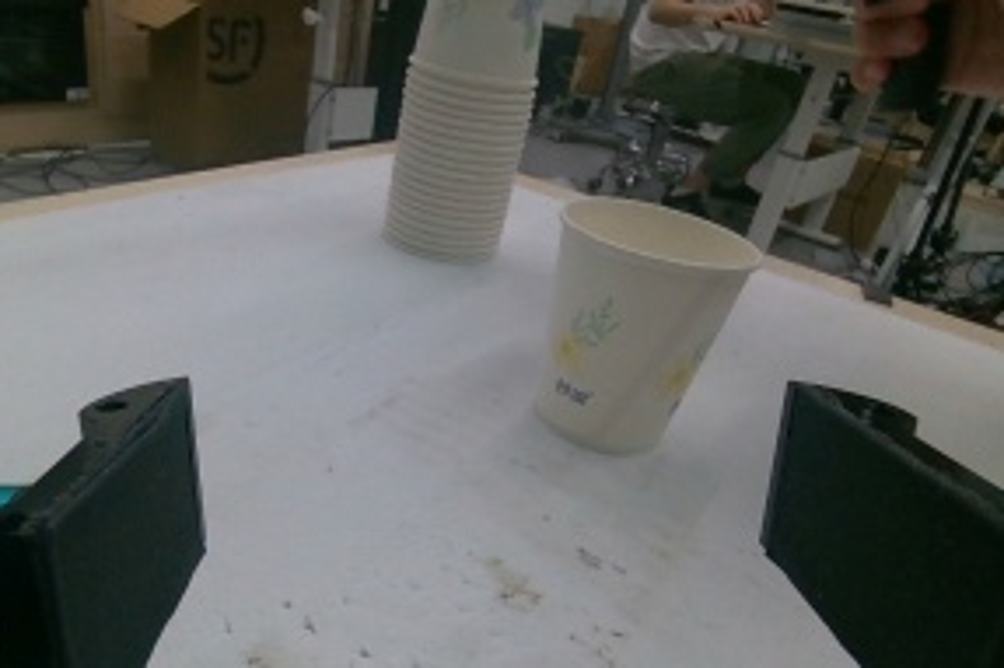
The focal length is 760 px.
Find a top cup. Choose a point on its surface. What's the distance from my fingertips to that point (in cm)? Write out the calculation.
Where the fingertips would meet: pixel (481, 466), depth ~ 11.4 cm
Top cup: pixel (495, 47), depth ~ 38.4 cm
Ahead = object depth - fingertip depth = 38.4 - 11.4 = 27.0 cm
Right of the fingertips ~ 3.0 cm
Down from the fingertips ~ -19.4 cm
Straight-line distance = sqrt(ahead**2 + right**2 + down**2) = sqrt(27.0**2 + 3.0**2 + (-19.4)**2) = 33.4 cm
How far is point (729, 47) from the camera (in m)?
2.67
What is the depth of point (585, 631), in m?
0.21
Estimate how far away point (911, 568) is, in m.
0.08
